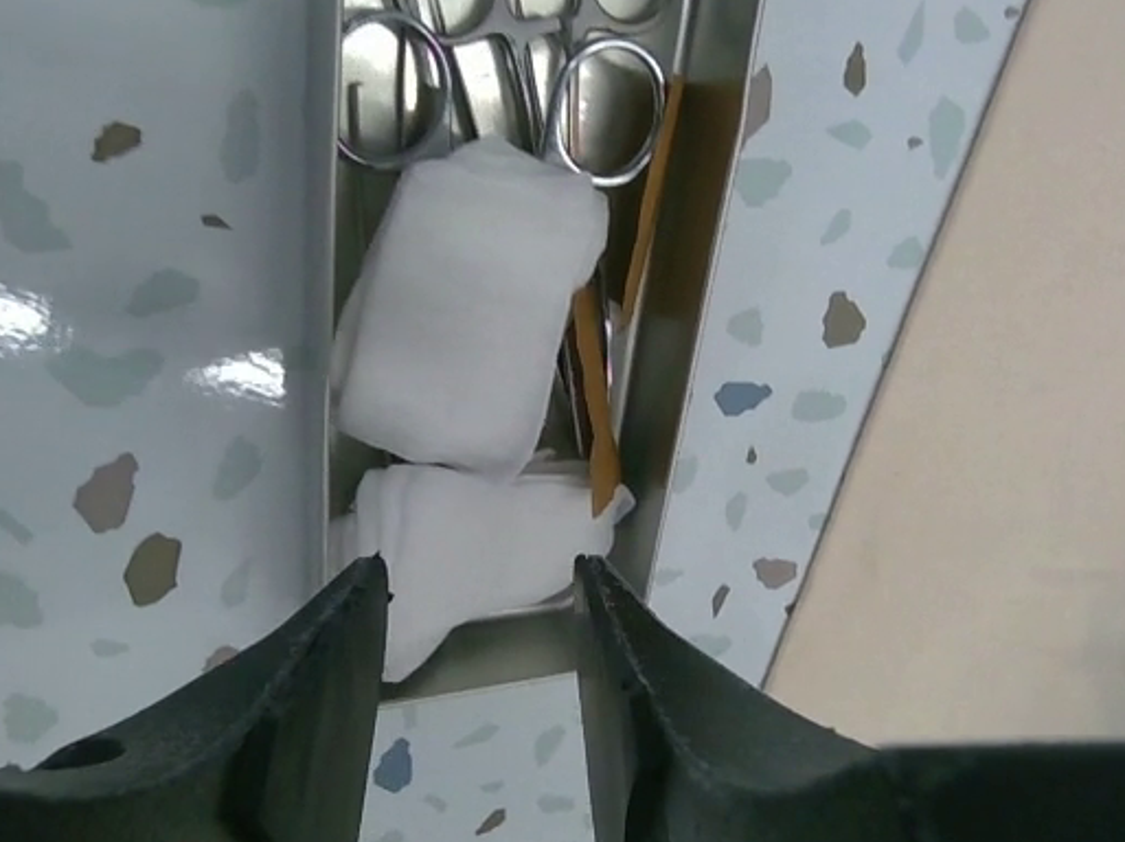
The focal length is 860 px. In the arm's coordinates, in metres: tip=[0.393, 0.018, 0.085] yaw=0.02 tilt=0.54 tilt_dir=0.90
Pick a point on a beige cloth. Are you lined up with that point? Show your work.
Beige cloth: pixel (1014, 573)
Going straight down, the gripper lands at: (411, 449)
Gap right in the image ≈ 0.247 m
Gap up in the image ≈ -0.109 m
Image right, in the arm's axes = (cos(yaw), sin(yaw)) = (cos(0.02), sin(0.02)) = (1.000, 0.020)
Image up, in the arm's axes = (-sin(yaw), cos(yaw)) = (-0.020, 1.000)
Move = gap right × image right + gap up × image up = 0.247 × (1.000, 0.020) + (-0.109) × (-0.020, 1.000) = (0.249, -0.104) m
New position = tip + move = (0.393, 0.018) + (0.249, -0.104) = (0.642, -0.086) m
Distance to move = √(0.249² + (-0.104)²) = 0.270 m
Lined up (within 0.02 m)? 0.270 ≥ 0.02, so no
